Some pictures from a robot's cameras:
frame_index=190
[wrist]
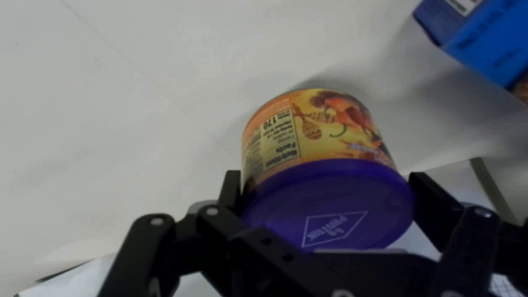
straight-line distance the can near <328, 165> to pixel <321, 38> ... 8.5 centimetres
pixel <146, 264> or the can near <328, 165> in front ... pixel <146, 264>
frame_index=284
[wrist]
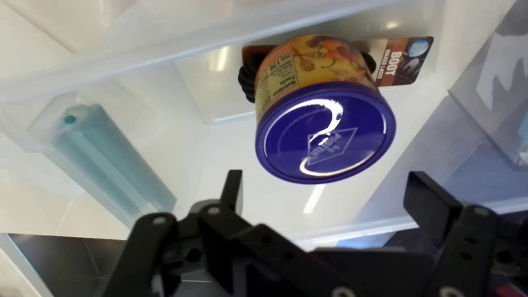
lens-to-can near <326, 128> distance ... 17.5 centimetres
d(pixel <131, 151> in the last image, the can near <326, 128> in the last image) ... 11.3 centimetres
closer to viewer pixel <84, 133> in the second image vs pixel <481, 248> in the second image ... pixel <481, 248> in the second image
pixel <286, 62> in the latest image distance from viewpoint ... 18.4 centimetres
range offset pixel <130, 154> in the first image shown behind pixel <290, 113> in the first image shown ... 8.3 centimetres
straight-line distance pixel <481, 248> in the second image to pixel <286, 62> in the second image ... 13.6 centimetres
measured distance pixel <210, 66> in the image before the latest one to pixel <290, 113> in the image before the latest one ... 6.4 centimetres
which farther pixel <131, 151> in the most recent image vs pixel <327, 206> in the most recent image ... pixel <327, 206> in the most recent image
